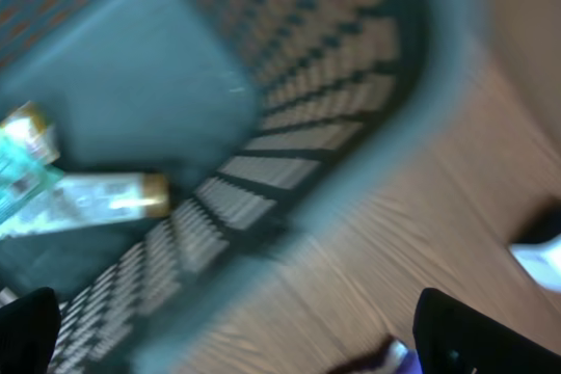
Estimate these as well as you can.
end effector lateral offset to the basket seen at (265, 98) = 4 centimetres to the right
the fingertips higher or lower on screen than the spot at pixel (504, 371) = higher
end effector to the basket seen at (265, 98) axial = 33 centimetres
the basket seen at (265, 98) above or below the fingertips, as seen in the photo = above
